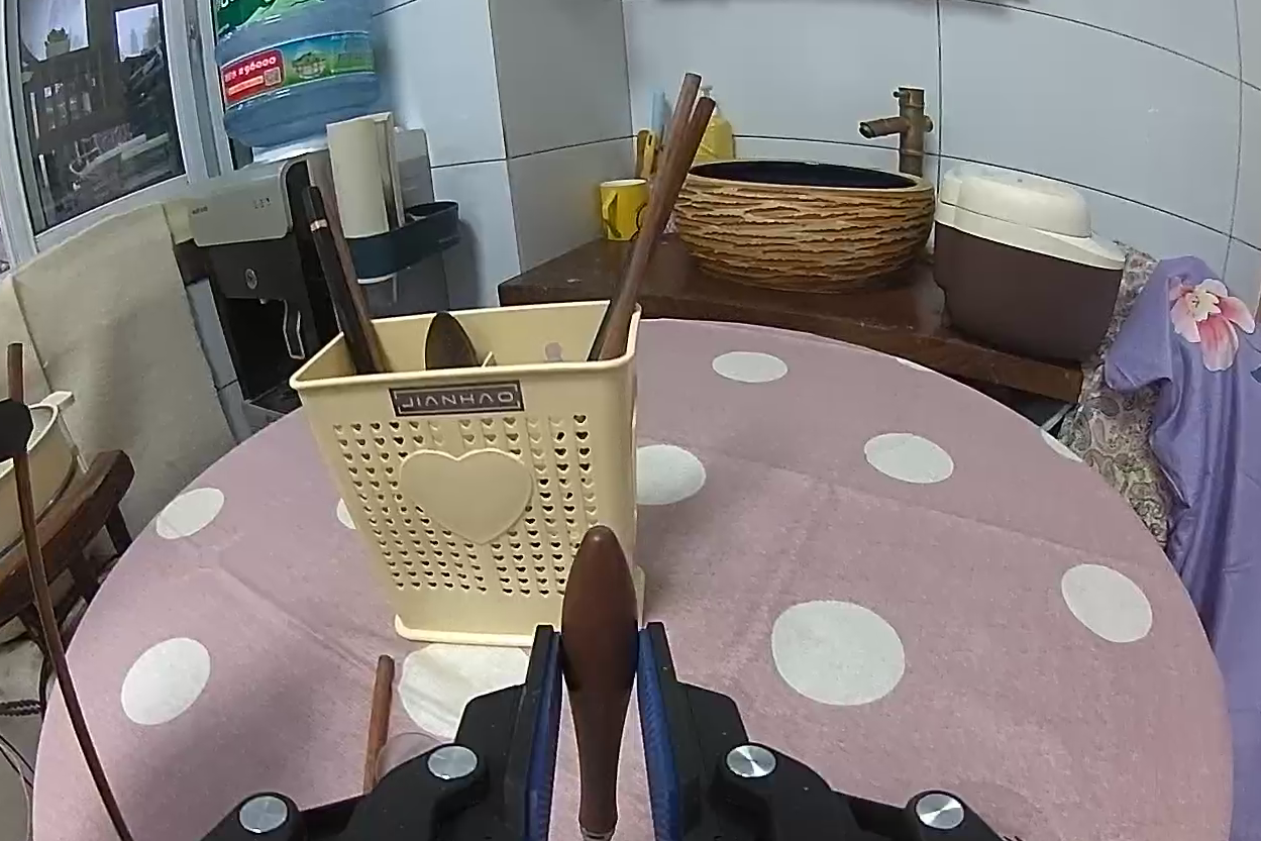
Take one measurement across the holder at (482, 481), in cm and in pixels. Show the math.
True span ≈ 16.6 cm
Opposite edges: (462, 312), (485, 643)
Span in pixels = √((485 − 462)² + (643 − 312)²) = 332 px
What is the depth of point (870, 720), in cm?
24.9
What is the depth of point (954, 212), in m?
0.53
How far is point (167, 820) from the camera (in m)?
0.22
